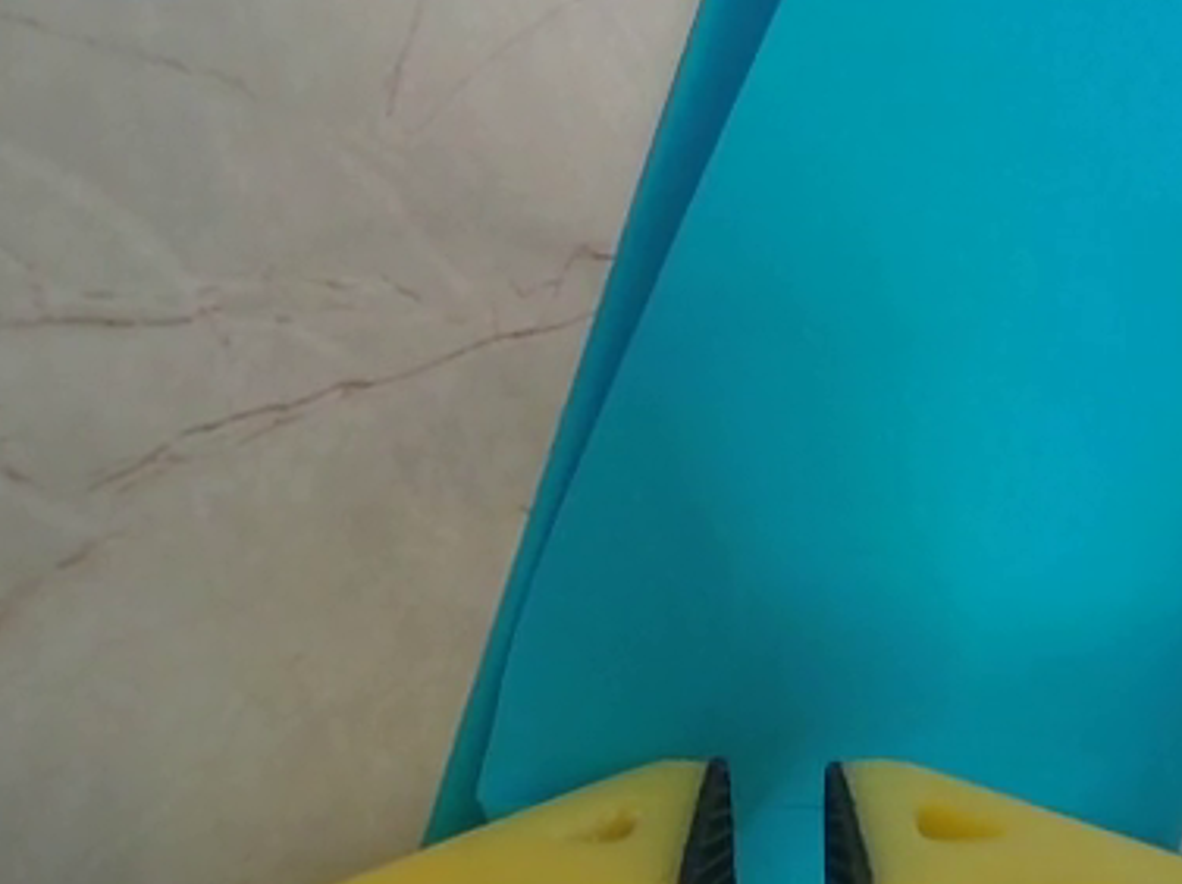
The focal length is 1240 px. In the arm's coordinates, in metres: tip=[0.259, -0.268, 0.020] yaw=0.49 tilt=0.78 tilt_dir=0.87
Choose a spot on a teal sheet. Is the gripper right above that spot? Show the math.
Teal sheet: at (1076, 32)
Where the gripper would land: (743, 806)
Offset right in the image ≈ 0.036 m
Offset up in the image ≈ 0.059 m
Image right, in the arm's axes = (cos(yaw), sin(yaw)) = (cos(0.49), sin(0.49)) = (0.882, 0.471)
Image up, in the arm's axes = (-sin(yaw), cos(yaw)) = (-0.471, 0.882)
Move = offset right × image right + offset up × image up = 0.036 × (0.882, 0.471) + 0.059 × (-0.471, 0.882) = (0.004, 0.069) m
New position = tip + move = (0.259, -0.268) + (0.004, 0.069) = (0.263, -0.199) m
Length of the move = √(0.004² + 0.069²) = 0.069 m
Lined up (within 0.02 m)? 0.069 ≥ 0.02, so no
